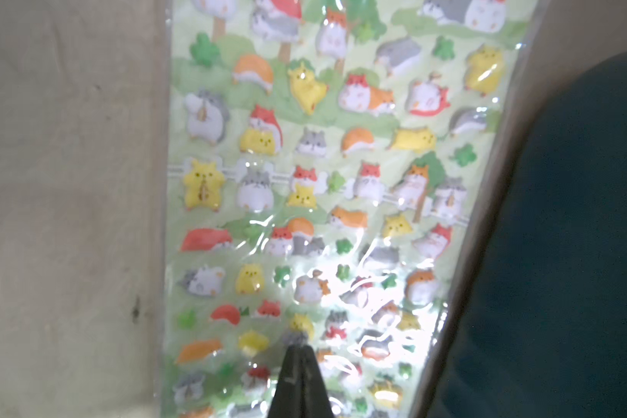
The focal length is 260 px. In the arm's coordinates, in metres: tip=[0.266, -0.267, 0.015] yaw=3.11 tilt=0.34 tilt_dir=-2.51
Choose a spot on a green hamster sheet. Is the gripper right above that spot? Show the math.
Green hamster sheet: pixel (337, 96)
Spot straight below the gripper: (299, 351)
Gap right in the image: about 0.010 m
Gap up in the image: about 0.084 m
Image right, in the arm's axes = (cos(yaw), sin(yaw)) = (cos(3.11), sin(3.11)) = (-1.000, 0.032)
Image up, in the arm's axes = (-sin(yaw), cos(yaw)) = (-0.032, -1.000)
Move = gap right * image right + gap up * image up = 0.010 * (-1.000, 0.032) + 0.084 * (-0.032, -1.000) = (-0.013, -0.084) m
New position = tip + move = (0.266, -0.267) + (-0.013, -0.084) = (0.253, -0.351) m
Distance to move = sqrt((-0.013)^2 + (-0.084)^2) = 0.085 m
Lined up (within 0.02 m)? 0.085 >= 0.02, so no
